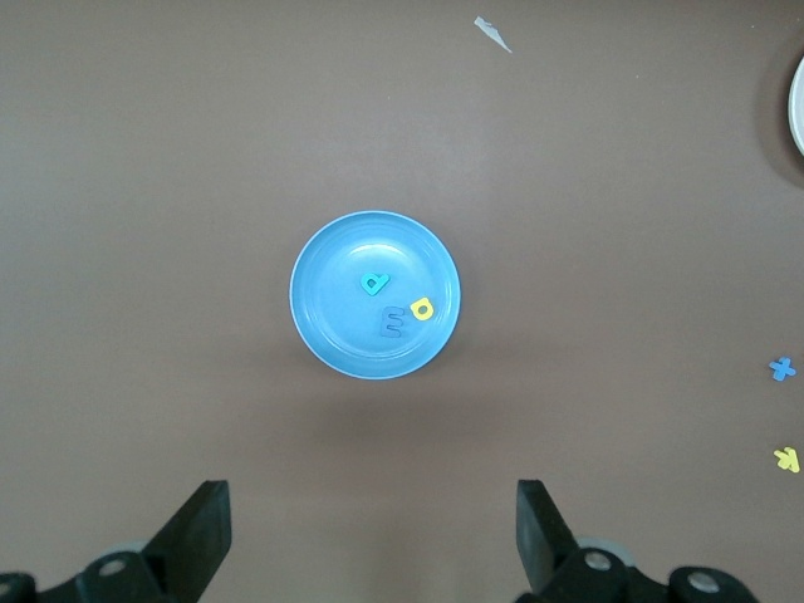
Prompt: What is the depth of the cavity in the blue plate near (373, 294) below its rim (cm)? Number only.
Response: 2

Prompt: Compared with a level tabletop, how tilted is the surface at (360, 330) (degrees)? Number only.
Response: 3

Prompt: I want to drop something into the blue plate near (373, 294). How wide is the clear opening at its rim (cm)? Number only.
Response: 19

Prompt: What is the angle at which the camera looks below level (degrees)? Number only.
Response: 82

